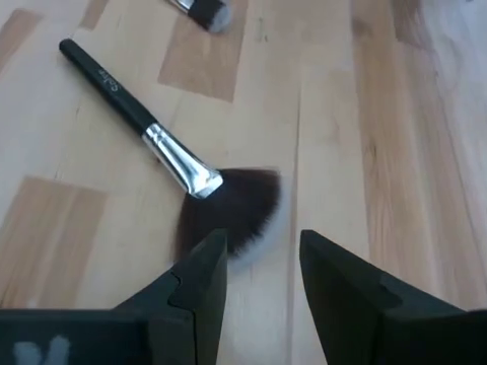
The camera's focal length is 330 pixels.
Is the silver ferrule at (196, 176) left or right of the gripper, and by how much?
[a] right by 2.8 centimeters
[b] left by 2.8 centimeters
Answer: b
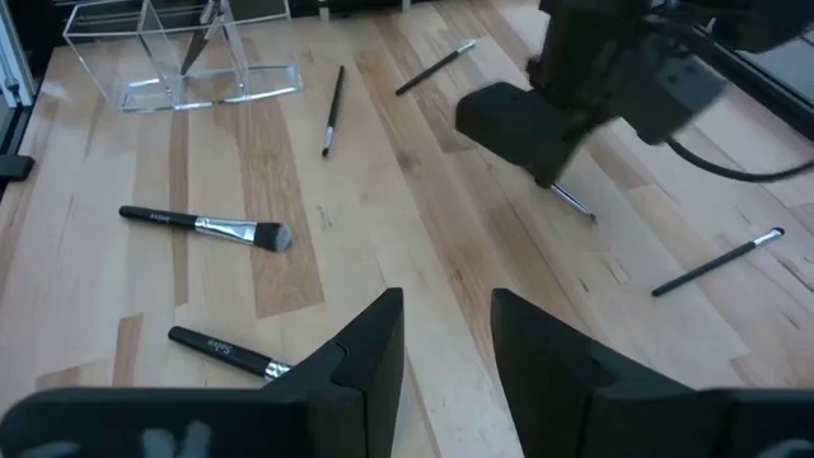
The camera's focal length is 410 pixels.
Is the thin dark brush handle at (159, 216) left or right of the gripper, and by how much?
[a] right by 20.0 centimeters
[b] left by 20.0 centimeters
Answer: b
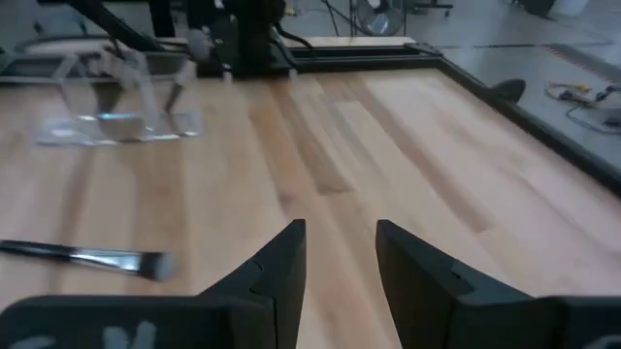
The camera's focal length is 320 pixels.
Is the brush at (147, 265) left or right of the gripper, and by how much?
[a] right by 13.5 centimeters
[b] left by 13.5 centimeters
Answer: b
